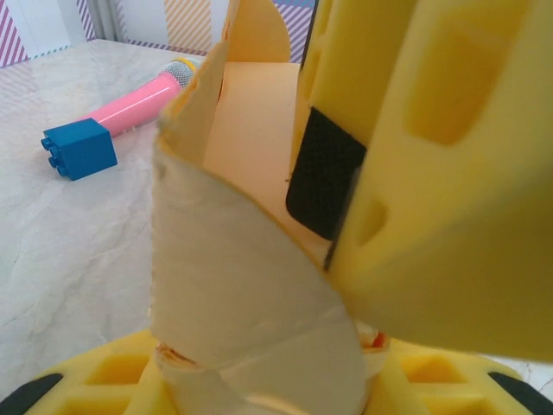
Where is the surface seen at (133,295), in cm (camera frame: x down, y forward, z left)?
(4.8, 18.9, 7.7)

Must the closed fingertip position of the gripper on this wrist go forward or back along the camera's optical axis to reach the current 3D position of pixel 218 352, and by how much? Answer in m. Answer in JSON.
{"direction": "back", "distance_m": 0.037}

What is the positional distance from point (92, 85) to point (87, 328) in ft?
1.156

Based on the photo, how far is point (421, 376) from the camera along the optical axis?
6.7 cm

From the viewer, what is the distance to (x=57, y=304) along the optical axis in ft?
0.594

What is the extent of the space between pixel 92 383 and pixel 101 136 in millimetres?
246

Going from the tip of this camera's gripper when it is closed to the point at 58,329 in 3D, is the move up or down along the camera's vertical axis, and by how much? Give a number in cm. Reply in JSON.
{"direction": "down", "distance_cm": 2.6}

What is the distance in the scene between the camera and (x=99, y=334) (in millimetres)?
170

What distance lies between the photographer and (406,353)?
0.070 metres

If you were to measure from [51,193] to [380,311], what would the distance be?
0.917ft

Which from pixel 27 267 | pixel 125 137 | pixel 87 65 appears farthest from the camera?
pixel 87 65

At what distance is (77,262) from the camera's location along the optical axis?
0.204 m

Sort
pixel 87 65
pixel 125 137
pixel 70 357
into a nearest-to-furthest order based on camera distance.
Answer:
pixel 70 357, pixel 125 137, pixel 87 65

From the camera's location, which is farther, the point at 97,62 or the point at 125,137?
the point at 97,62

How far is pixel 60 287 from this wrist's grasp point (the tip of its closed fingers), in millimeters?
154

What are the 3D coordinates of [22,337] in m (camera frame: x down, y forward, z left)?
(0.064, 0.166, 0.123)

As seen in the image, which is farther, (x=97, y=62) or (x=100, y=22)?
(x=100, y=22)

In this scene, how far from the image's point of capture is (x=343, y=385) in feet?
0.186

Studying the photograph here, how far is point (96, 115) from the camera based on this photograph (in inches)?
11.84

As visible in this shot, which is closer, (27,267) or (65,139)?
(27,267)

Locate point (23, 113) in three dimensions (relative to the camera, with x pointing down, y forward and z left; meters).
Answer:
(-0.099, 0.349, 0.258)

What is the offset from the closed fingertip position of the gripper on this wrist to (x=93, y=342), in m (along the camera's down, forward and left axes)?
(0.031, 0.073, 0.089)

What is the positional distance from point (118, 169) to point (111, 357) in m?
0.244

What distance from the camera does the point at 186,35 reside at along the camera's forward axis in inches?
23.96

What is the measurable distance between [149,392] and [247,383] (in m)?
0.016

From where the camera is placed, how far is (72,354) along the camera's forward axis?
0.161 m

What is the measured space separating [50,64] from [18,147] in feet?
0.784
